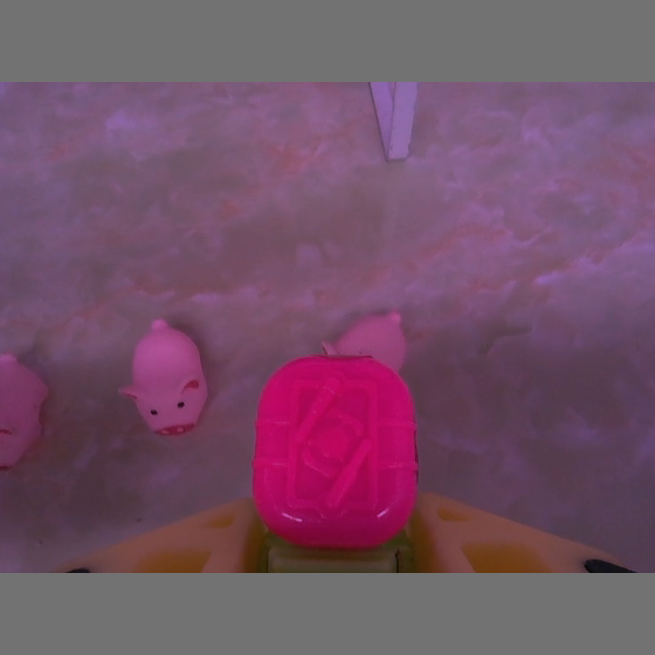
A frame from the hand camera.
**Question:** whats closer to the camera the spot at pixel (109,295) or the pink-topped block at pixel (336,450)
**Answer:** pink-topped block at pixel (336,450)

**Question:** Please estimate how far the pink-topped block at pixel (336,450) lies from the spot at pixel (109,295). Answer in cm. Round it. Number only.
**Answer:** 21

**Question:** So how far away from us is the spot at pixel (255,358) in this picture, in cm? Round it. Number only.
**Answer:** 22

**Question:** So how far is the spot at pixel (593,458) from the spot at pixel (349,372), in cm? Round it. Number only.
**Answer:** 18

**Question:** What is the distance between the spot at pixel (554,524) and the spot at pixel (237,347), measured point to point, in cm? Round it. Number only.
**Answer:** 16

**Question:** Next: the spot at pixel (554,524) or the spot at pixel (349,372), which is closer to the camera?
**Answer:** spot at pixel (349,372)

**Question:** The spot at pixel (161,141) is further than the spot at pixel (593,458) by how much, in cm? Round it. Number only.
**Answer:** 9

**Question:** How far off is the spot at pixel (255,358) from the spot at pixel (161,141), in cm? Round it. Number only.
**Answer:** 16

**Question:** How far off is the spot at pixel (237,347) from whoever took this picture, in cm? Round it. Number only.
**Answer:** 22

